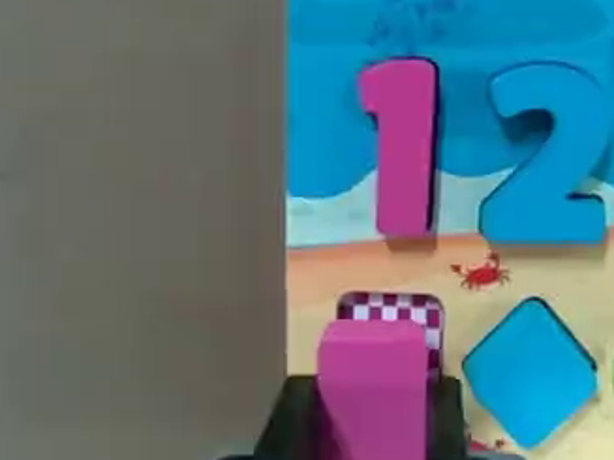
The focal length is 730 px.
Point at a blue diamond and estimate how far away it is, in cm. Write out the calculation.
Pixel: (526, 370)
Opposite edges: (492, 330), (571, 415)
Span in pixels = sqrt((571 - 492)^2 + (415 - 330)^2) = 116 px
Actual span ≈ 2.7 cm
Depth = focal length * actual span / span in pixels = 730 * 2.7 / 116 = 17.0 cm
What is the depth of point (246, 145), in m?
0.163
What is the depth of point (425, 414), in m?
0.147
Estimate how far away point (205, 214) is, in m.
0.166
